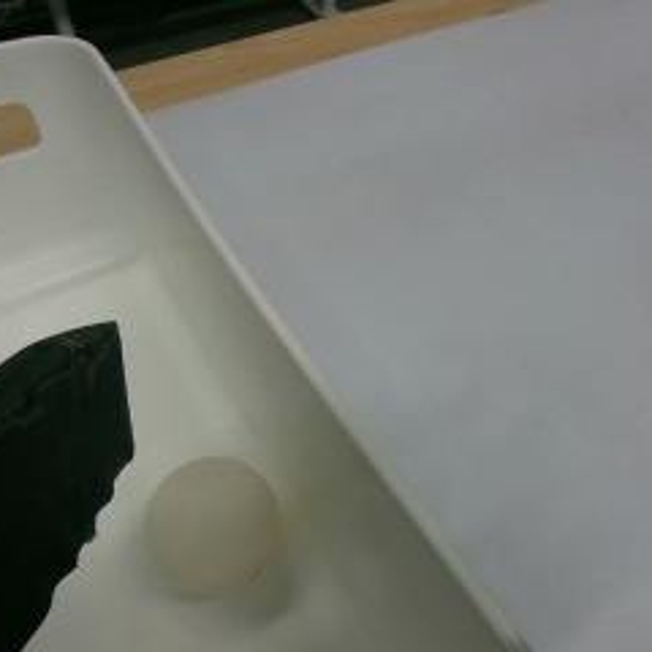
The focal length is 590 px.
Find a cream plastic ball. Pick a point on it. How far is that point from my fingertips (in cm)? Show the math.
Where the fingertips would meet: at (414, 365), depth ~ 11.4 cm
Cream plastic ball: at (213, 512), depth ~ 18.6 cm
Forward = object depth - fingertip depth = 18.6 - 11.4 = 7.2 cm
Right of the fingertips ~ -5.7 cm
Down from the fingertips ~ 5.1 cm
Straight-line distance = sqrt(forward**2 + right**2 + down**2) = sqrt(7.2**2 + (-5.7)**2 + 5.1**2) = 10.5 cm
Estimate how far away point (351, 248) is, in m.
0.29
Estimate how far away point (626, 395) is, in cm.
24.2
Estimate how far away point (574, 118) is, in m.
0.37
